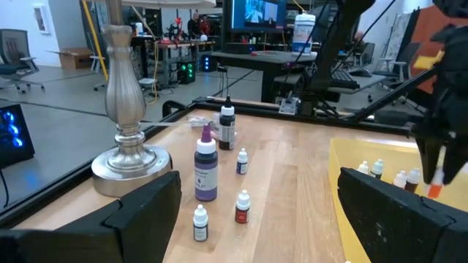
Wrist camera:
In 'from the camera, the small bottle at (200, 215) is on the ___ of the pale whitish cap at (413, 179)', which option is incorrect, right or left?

right

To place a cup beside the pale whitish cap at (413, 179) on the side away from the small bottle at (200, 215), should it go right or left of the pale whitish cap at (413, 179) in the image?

right

